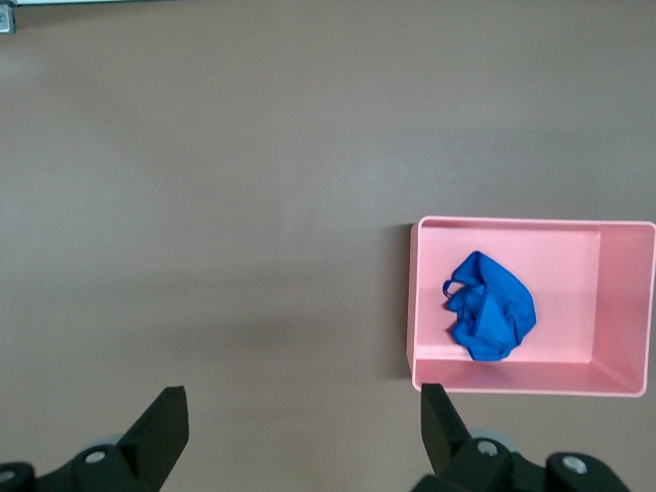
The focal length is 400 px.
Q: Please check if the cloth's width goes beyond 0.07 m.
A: Yes.
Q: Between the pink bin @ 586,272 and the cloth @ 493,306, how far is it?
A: 0.179 m.
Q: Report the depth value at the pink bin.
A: 0.630 m.
